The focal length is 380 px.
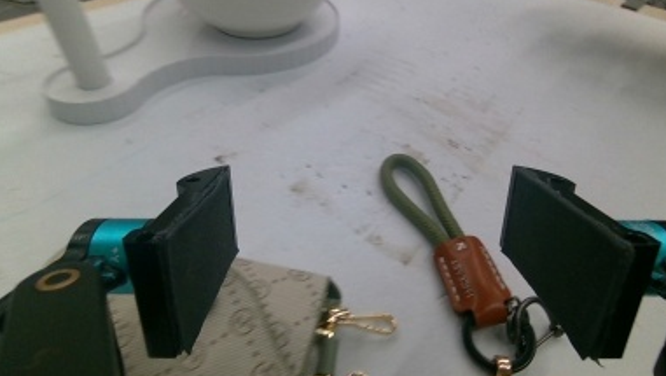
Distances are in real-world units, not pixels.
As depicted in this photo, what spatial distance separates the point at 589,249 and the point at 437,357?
95 millimetres

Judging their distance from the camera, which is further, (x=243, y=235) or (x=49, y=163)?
(x=49, y=163)

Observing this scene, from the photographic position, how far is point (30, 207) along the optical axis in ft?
0.622

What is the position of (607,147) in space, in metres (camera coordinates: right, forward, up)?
(0.186, 0.253, 0.027)

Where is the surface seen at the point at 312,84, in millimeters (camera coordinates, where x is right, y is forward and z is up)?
(-16, 284, 77)

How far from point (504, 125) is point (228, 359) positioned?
0.762 feet

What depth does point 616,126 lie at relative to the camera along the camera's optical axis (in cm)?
27.2

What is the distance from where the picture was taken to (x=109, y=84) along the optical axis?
0.808ft

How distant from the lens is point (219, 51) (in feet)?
0.929

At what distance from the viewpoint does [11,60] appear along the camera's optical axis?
0.282 metres

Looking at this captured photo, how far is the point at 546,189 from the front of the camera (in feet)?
0.291

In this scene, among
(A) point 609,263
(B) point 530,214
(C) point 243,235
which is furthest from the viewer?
(C) point 243,235

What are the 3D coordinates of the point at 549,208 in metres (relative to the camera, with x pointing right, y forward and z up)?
(0.050, 0.087, -0.005)

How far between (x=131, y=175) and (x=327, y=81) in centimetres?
15.3

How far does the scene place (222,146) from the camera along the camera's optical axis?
23.0cm

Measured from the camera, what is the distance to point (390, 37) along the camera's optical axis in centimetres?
34.9

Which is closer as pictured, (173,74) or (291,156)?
(291,156)

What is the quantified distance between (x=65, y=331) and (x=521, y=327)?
0.154m

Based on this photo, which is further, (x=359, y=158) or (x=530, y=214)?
(x=359, y=158)

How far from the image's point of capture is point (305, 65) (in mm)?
303

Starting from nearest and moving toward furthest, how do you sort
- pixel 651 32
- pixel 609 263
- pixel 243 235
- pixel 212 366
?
pixel 609 263 < pixel 212 366 < pixel 243 235 < pixel 651 32

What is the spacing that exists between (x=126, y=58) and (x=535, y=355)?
30.5cm

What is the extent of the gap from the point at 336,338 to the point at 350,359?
16 mm
